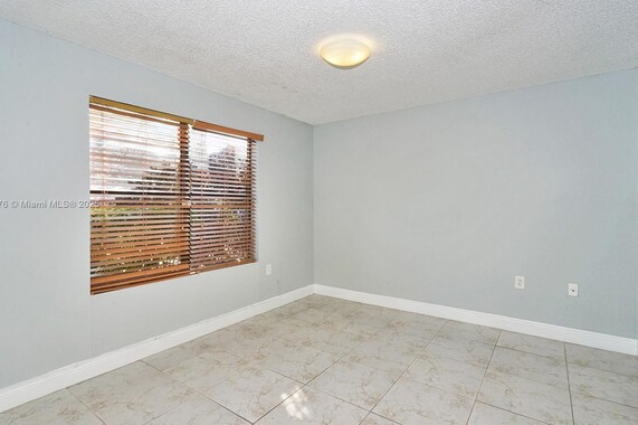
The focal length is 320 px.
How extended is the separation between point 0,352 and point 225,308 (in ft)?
5.72

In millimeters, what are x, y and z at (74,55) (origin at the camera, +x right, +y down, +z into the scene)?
(-1785, -1147, 2306)

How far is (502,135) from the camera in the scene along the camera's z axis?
10.9ft

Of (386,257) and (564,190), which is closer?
(564,190)

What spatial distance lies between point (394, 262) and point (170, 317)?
2.55 metres

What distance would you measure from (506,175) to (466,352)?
1.78m

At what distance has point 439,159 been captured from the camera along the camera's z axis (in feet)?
12.1

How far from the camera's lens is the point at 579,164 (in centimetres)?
299

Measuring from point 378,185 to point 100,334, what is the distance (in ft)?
10.5

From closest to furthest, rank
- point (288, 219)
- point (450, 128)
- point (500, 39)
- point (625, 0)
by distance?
point (625, 0), point (500, 39), point (450, 128), point (288, 219)

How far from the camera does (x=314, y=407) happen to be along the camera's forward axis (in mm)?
2064

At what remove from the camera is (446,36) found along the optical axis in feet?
7.34

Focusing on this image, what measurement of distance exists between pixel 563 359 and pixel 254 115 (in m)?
3.76

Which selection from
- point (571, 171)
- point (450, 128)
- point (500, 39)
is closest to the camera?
point (500, 39)

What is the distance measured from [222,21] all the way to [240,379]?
2465 millimetres

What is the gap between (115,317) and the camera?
8.38 ft

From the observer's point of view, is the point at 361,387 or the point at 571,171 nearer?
the point at 361,387

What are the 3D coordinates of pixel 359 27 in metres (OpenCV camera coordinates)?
(0.27, -1.23, 2.12)

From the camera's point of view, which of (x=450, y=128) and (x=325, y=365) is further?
(x=450, y=128)

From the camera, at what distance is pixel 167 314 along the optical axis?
9.55ft

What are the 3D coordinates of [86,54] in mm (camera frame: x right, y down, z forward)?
(-1738, -1184, 2364)

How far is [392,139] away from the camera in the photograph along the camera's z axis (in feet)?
13.1

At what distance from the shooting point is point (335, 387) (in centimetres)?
229
